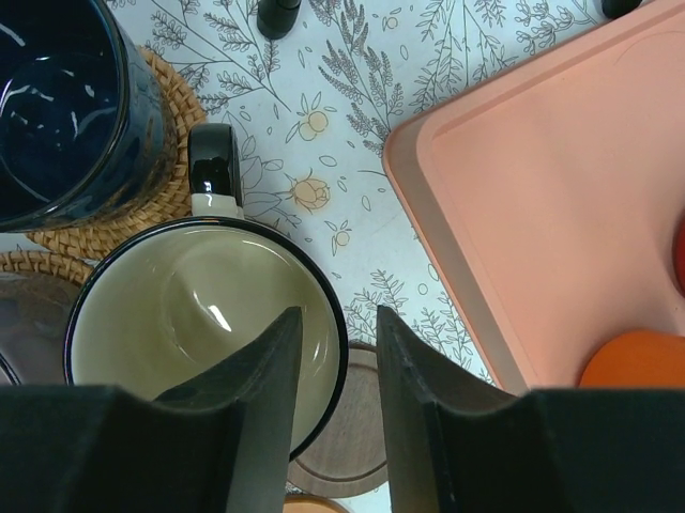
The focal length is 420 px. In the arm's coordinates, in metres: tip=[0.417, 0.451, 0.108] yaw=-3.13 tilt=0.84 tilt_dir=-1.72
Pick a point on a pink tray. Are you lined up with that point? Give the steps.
Pink tray: at (538, 184)
Going straight down, the gripper lands at: (339, 315)
Error right in the picture ~ 0.123 m
Error up in the picture ~ 0.059 m
Picture right, in the arm's axes = (cos(yaw), sin(yaw)) = (cos(-3.13), sin(-3.13)) = (-1.000, -0.012)
Picture up, in the arm's axes = (-sin(yaw), cos(yaw)) = (0.012, -1.000)
Move = error right * picture right + error up * picture up = 0.123 * (-1.000, -0.012) + 0.059 * (0.012, -1.000) = (-0.122, -0.060) m
Goal = tip + move = (0.417, 0.451) + (-0.122, -0.060) = (0.295, 0.391) m
Distance to move = sqrt((-0.122)**2 + (-0.060)**2) = 0.136 m
Lined up (within 0.02 m)? 0.136 >= 0.02, so no
